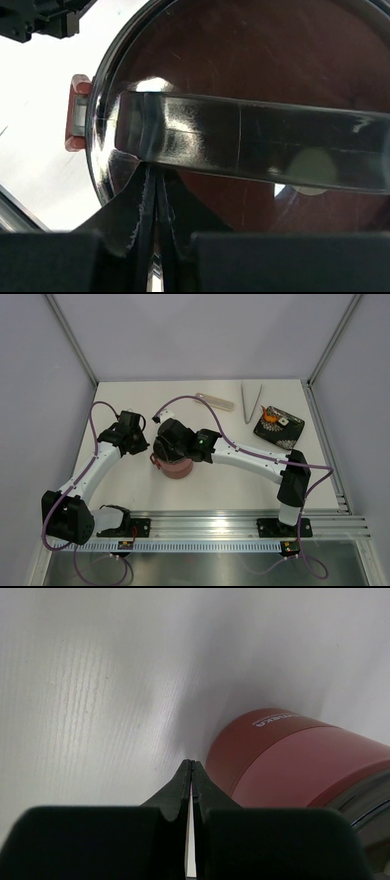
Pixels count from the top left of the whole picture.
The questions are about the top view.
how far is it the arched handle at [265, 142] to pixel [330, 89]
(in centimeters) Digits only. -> 6.5
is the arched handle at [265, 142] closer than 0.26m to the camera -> Yes
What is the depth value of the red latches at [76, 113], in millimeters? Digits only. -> 181
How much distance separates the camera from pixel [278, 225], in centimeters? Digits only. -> 16.7
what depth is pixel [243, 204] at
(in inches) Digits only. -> 6.6
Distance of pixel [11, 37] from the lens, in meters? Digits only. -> 0.137
